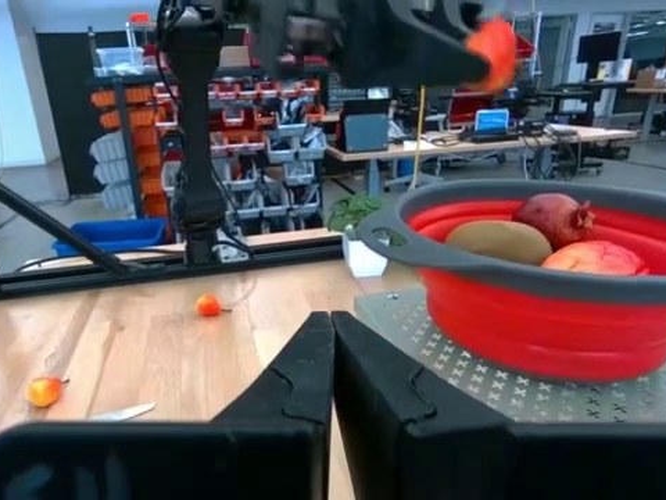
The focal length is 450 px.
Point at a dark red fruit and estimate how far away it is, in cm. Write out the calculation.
Pixel: (554, 218)
Edge pixels: (532, 196), (584, 235)
Size in the image = √((584 - 532)² + (235 - 196)²) = 65 px
Physical size ≈ 4.5 cm
Depth = focal length × physical size / size in the image = 450 × 4.5 / 65 = 31.2 cm
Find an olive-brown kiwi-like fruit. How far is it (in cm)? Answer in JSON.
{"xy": [500, 240], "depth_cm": 30.3}
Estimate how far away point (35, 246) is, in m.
3.272
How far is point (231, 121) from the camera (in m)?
2.455
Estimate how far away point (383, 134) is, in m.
2.527
